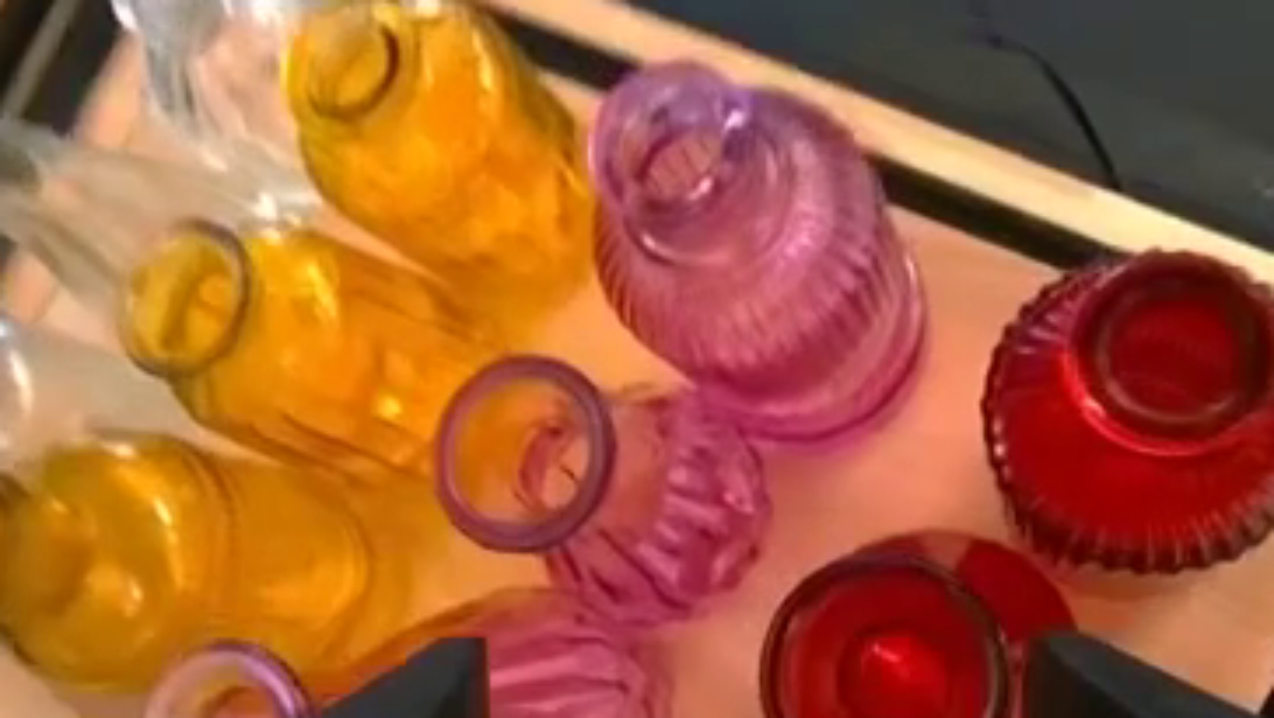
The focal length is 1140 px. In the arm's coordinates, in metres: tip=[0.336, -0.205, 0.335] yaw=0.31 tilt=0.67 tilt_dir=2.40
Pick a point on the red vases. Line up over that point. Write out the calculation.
Red vases: pixel (1156, 397)
Spot straight below the gripper: (920, 702)
Gap right in the image ≈ 0.041 m
Gap up in the image ≈ 0.045 m
Image right, in the arm's axes = (cos(yaw), sin(yaw)) = (cos(0.31), sin(0.31)) = (0.952, 0.305)
Image up, in the arm's axes = (-sin(yaw), cos(yaw)) = (-0.305, 0.952)
Move = gap right × image right + gap up × image up = 0.041 × (0.952, 0.305) + 0.045 × (-0.305, 0.952) = (0.025, 0.055) m
Target = tip + move = (0.336, -0.205) + (0.025, 0.055) = (0.361, -0.150) m
Length of the move = √(0.025² + 0.055²) = 0.060 m
Lined up before the move (within 0.02 m)? 0.060 ≥ 0.02, so no
